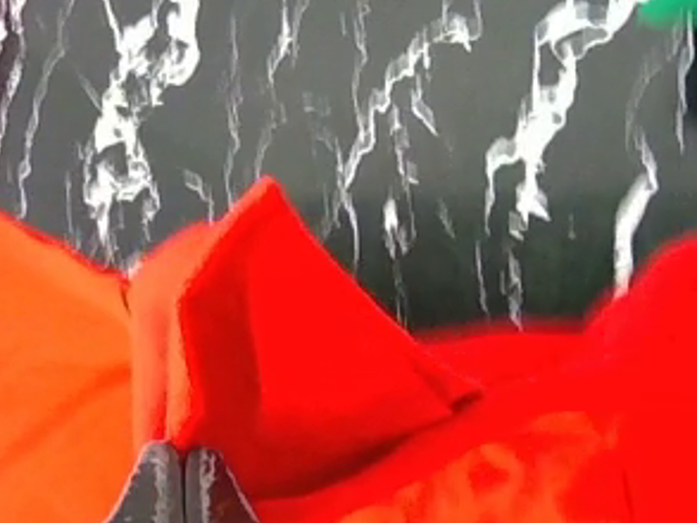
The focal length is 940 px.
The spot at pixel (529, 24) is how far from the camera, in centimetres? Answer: In this image, the depth of the spot at pixel (529, 24) is roughly 39.2 centimetres.
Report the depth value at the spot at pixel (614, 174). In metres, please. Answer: The depth of the spot at pixel (614, 174) is 0.362 metres.
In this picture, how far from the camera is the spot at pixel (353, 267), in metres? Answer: The distance from the camera to the spot at pixel (353, 267) is 0.400 metres.
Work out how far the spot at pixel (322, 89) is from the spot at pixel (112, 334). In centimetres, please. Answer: The vector from the spot at pixel (322, 89) to the spot at pixel (112, 334) has a length of 14.9 centimetres.
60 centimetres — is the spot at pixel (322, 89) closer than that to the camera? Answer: Yes.
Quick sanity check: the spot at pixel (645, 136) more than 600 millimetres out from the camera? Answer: No.
